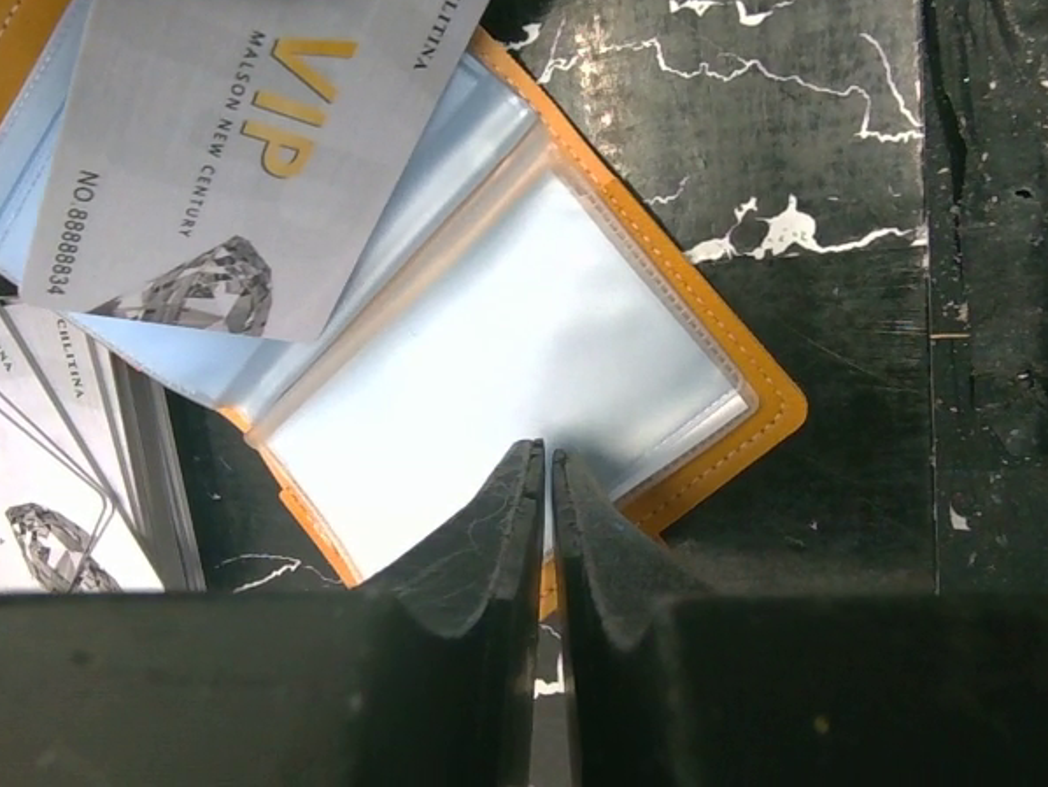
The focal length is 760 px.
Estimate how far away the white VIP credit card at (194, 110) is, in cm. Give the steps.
Physical size ~ 5.3 cm
Endpoints: (73, 84), (409, 156)
Apparent size = sqrt((409 - 73)**2 + (156 - 84)**2) = 344 px
Distance = focal length * physical size / apparent size = 760 * 5.3 / 344 = 11.7 cm
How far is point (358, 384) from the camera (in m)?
0.163
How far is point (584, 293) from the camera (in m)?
0.146
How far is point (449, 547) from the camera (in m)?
0.092
